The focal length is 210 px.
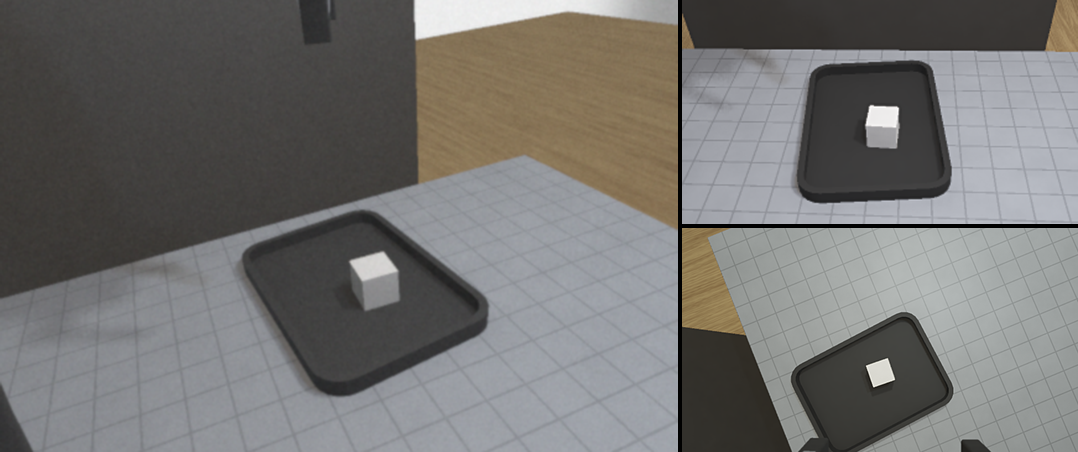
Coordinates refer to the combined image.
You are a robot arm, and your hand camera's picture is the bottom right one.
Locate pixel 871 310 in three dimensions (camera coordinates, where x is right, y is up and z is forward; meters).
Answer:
(-0.014, 0.050, 0.360)

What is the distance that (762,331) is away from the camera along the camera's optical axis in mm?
369

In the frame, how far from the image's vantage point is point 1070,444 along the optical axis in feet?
1.058

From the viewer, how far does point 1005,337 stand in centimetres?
34.2

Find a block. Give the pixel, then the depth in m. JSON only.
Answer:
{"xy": [880, 372], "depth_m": 0.314}

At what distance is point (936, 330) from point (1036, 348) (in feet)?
0.563

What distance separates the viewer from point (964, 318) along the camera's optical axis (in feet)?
1.143

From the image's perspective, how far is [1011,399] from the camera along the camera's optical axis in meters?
0.334

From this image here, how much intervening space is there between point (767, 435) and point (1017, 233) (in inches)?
38.24

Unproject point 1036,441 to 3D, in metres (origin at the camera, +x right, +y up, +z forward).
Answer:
(0.263, -0.170, 0.327)

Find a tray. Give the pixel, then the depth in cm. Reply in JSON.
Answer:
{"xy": [852, 394], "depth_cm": 34.8}

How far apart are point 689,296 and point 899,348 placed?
1390 millimetres

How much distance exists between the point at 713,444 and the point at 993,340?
76.3 centimetres

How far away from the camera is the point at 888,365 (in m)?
0.314

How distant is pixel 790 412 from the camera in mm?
356

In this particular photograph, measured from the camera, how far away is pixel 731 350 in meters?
0.823
